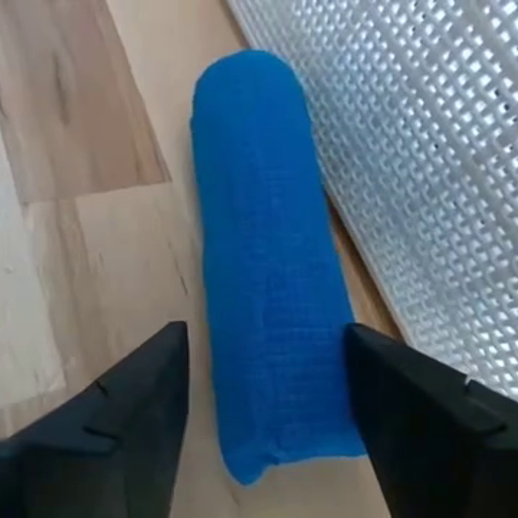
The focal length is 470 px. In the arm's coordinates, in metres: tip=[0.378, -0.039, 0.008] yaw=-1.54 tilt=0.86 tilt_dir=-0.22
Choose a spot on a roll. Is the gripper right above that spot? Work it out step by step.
Roll: at (266, 259)
Going straight down, the gripper lands at: (270, 341)
Offset right in the image ≈ -0.002 m
Offset up in the image ≈ 0.018 m
Image right, in the arm's axes = (cos(yaw), sin(yaw)) = (cos(-1.54), sin(-1.54)) = (0.031, -1.000)
Image up, in the arm's axes = (-sin(yaw), cos(yaw)) = (1.000, 0.031)
Move = offset right * image right + offset up * image up = -0.002 * (0.031, -1.000) + 0.018 * (1.000, 0.031) = (0.018, 0.003) m
Target = tip + move = (0.378, -0.039) + (0.018, 0.003) = (0.396, -0.036) m
Distance to move = sqrt(0.018^2 + 0.003^2) = 0.018 m
Lined up (within 0.02 m)? 0.018 < 0.02, so yes
